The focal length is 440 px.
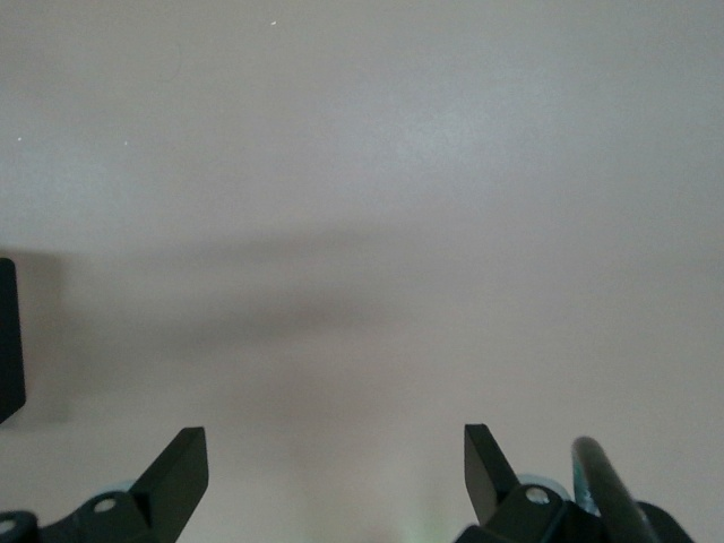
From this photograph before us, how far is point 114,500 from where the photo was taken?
106 mm

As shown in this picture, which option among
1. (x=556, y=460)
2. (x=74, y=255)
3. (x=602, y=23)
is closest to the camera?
(x=602, y=23)

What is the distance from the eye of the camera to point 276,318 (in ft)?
1.981

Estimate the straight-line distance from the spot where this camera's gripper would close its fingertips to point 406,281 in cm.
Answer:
43.0

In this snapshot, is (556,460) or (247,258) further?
(556,460)

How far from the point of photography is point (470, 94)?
53.4 cm

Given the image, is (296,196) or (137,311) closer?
(296,196)

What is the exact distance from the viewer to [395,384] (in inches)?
24.34

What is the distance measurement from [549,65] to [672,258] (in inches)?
11.69

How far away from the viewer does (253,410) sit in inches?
24.98

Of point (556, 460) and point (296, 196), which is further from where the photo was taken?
point (556, 460)

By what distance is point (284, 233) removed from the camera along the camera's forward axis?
578 mm

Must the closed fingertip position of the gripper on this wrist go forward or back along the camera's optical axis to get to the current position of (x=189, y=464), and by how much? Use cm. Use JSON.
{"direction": "back", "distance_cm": 2.9}

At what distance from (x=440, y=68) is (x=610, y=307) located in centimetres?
38.2

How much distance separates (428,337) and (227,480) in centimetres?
37.6

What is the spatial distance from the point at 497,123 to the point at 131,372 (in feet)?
1.988

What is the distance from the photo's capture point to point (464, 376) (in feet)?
2.008

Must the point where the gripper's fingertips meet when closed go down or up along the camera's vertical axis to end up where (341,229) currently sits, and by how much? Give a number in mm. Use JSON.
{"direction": "up", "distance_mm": 118}

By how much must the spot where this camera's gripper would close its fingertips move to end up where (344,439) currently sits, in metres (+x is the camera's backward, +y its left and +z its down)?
(-0.475, 0.019, 0.184)

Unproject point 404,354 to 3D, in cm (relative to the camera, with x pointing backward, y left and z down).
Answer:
(-60.8, -5.5, 11.3)

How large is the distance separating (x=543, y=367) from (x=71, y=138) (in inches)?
27.52

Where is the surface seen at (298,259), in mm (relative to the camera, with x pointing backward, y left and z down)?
(-585, 89, -18)

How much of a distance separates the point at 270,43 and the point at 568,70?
362mm

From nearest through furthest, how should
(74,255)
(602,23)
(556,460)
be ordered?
(602,23) < (74,255) < (556,460)

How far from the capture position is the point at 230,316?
605 millimetres

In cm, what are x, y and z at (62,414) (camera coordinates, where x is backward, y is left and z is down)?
(-64.6, 45.0, 21.1)

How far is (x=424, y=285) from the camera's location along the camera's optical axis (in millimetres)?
587
